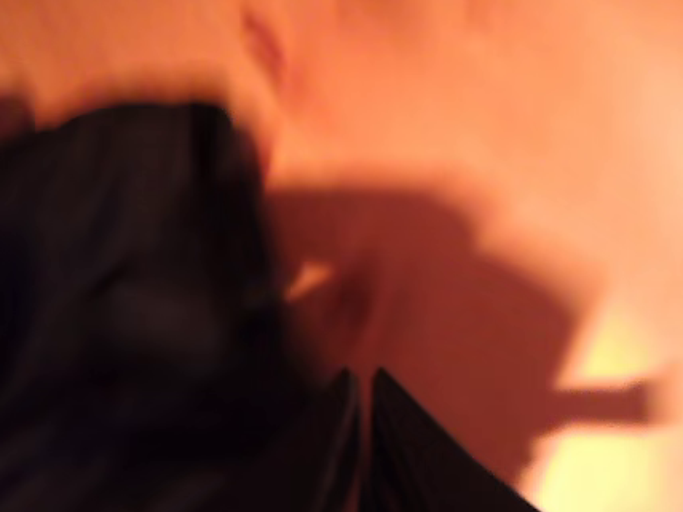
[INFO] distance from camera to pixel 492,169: 281 mm.
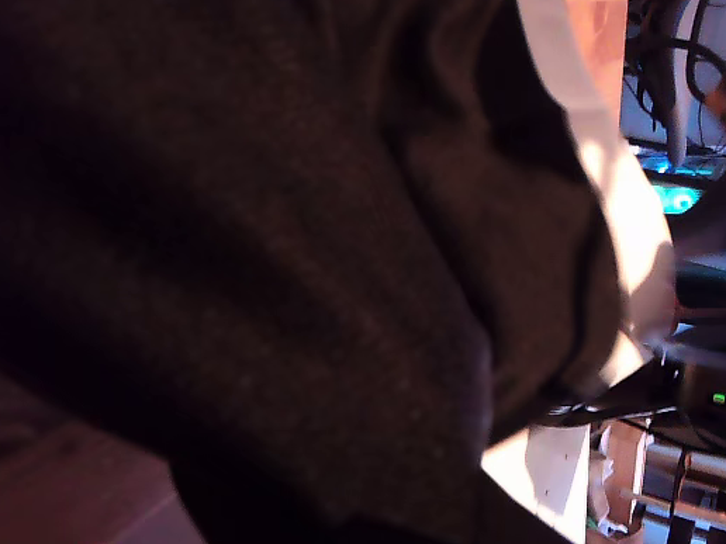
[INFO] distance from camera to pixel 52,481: 168 mm.
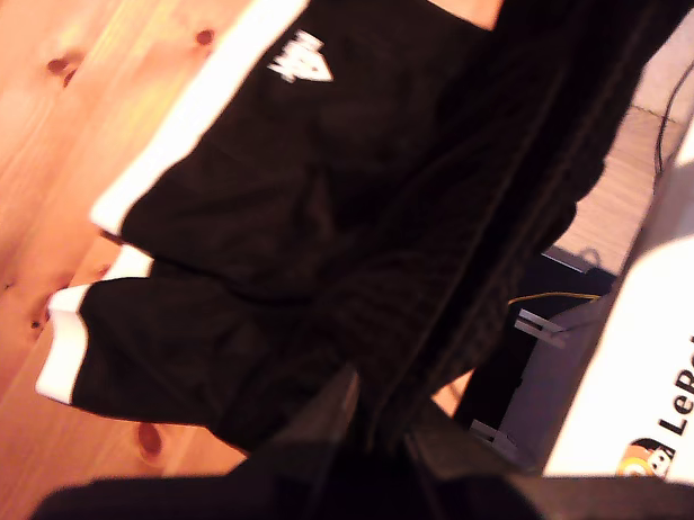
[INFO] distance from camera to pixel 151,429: 406 mm.
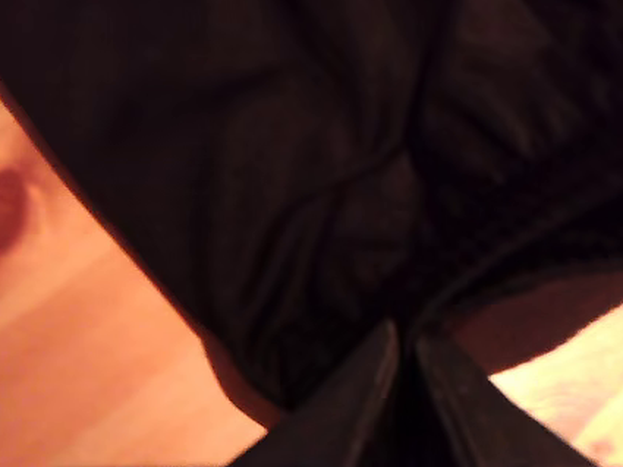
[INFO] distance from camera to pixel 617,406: 196 mm.
